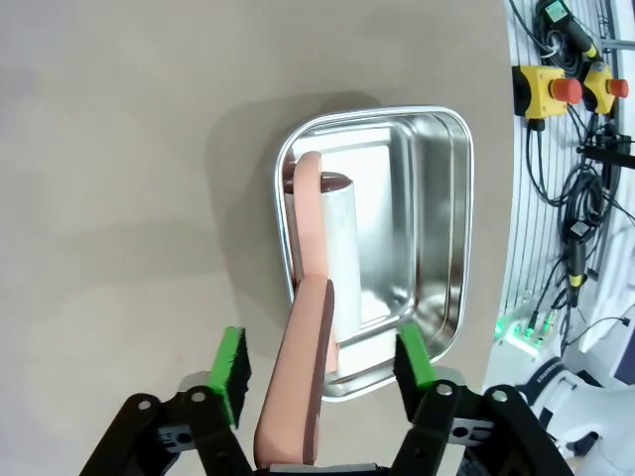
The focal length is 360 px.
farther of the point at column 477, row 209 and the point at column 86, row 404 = point at column 477, row 209
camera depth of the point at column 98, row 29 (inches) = 6.0
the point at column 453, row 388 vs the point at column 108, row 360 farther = point at column 108, row 360
